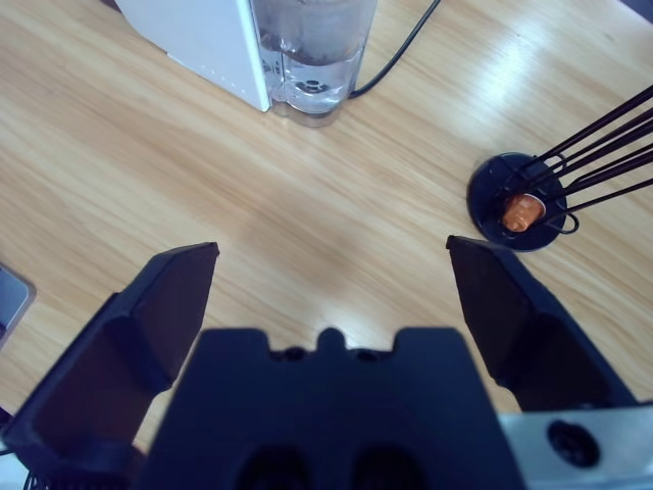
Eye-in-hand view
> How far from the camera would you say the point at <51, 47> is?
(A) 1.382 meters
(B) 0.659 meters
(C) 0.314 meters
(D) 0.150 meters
(C)
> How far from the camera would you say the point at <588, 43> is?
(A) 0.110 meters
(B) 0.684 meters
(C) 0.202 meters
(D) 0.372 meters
(D)
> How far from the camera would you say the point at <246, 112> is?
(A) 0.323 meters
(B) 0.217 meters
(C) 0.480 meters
(A)
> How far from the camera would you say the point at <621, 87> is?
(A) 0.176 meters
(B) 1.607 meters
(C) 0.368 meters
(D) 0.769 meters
(C)
